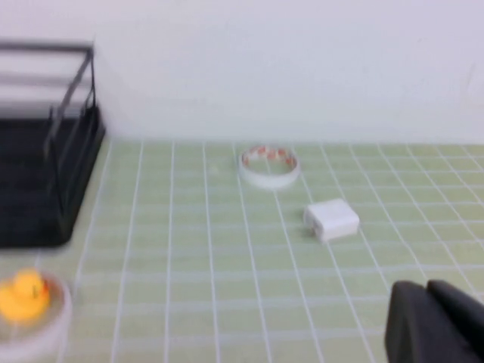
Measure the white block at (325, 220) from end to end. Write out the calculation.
Actual size ≈ 6.2 cm
Endpoints: (307, 226), (355, 212)
Size in the image = √((355 - 307)² + (226 - 212)²) = 50 px
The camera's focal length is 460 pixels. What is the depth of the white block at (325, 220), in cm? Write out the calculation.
Depth = focal length · actual size / size in the image = 460 · 6.2 / 50 = 57.0 cm
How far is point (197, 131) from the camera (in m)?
0.754
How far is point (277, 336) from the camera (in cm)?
44.9
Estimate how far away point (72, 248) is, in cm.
52.9
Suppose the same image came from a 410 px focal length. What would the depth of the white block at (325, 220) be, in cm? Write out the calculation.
Depth = focal length · actual size / size in the image = 410 · 6.2 / 50 = 50.8 cm
